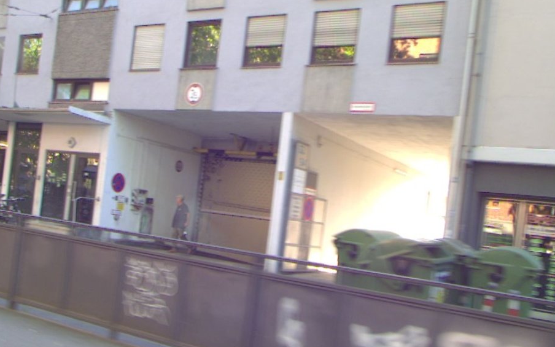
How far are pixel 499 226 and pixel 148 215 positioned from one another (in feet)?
35.5

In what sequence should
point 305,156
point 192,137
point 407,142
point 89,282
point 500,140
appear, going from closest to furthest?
point 89,282
point 500,140
point 305,156
point 407,142
point 192,137

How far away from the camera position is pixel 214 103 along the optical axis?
1638 cm

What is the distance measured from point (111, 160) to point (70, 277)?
13.2 metres

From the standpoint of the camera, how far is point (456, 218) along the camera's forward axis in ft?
42.1

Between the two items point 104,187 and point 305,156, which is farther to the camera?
point 104,187

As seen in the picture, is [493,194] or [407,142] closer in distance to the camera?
[493,194]

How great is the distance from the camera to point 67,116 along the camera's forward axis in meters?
17.5

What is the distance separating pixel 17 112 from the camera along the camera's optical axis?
59.7 ft

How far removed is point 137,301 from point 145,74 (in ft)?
44.2

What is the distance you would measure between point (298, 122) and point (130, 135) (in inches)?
246

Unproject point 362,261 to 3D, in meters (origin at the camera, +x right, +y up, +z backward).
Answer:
(1.29, -1.29, -9.12)

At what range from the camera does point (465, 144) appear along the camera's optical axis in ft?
41.7

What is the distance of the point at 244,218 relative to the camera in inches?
978

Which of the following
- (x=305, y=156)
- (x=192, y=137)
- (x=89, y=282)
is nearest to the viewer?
(x=89, y=282)

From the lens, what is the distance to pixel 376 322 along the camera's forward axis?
4124mm

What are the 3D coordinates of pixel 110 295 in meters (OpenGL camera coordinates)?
(-1.51, -1.06, -5.37)

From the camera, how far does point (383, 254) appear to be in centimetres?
898

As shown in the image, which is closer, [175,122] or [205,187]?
[175,122]

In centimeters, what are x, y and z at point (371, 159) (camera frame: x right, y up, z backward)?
(302, 41, -1978)

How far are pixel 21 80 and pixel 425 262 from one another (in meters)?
16.6

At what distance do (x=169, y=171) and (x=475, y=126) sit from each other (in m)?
11.2

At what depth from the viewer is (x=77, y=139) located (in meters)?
18.9
